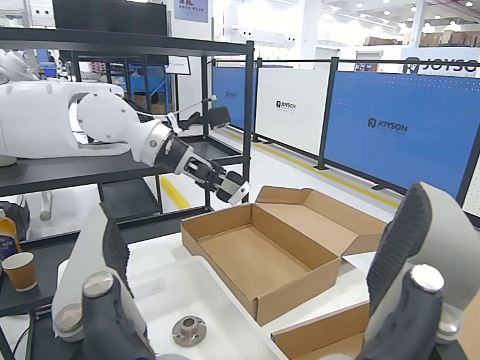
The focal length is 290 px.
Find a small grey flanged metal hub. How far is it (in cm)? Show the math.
Pixel: (188, 331)
Edges: (172, 331), (206, 331)
Span in the image = 206 − 172 = 34 px
Physical span ≈ 5.2 cm
Depth = focal length × physical span / span in the image = 290 × 5.2 / 34 = 44.4 cm
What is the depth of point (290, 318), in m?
0.508
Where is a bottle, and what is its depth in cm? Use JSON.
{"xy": [3, 229], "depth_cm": 80.1}
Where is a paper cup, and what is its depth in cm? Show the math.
Pixel: (19, 267)
Edges: (17, 254), (22, 291)
Span in the image = √((22 − 17)² + (291 − 254)²) = 37 px
Physical span ≈ 9.9 cm
Depth = focal length × physical span / span in the image = 290 × 9.9 / 37 = 77.6 cm
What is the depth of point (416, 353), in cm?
6.2
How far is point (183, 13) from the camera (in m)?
1.786
